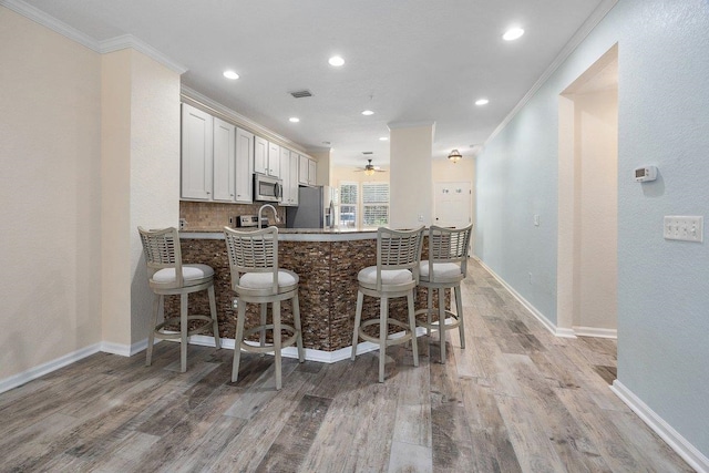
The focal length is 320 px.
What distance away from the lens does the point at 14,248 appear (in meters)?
2.20

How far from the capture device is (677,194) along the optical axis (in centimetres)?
162

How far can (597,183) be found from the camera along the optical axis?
10.2 feet

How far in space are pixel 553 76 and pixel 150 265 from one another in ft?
13.4

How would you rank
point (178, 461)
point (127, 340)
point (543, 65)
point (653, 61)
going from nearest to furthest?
1. point (178, 461)
2. point (653, 61)
3. point (127, 340)
4. point (543, 65)

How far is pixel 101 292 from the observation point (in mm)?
2771

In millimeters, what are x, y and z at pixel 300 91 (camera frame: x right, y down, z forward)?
(-632, -1708, 3758)

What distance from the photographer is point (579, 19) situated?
2.43m

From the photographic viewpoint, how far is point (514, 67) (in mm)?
3219

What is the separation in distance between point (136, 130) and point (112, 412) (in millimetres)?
2143

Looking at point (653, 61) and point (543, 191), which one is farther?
point (543, 191)

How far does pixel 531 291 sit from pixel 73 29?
5.12 m

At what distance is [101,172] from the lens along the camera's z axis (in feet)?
8.97

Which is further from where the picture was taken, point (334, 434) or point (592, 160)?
point (592, 160)

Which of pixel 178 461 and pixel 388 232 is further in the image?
pixel 388 232

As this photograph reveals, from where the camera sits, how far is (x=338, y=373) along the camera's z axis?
2379 mm

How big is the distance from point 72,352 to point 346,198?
747 centimetres

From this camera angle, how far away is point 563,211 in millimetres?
3088

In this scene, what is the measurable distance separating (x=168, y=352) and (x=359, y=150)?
18.0ft

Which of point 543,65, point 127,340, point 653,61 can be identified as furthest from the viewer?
point 543,65

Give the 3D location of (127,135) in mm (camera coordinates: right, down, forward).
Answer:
(-1885, -839, 2656)

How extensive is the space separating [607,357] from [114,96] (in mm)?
4670

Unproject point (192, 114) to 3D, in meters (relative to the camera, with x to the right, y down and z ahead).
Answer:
(-1.78, -1.34, 3.51)
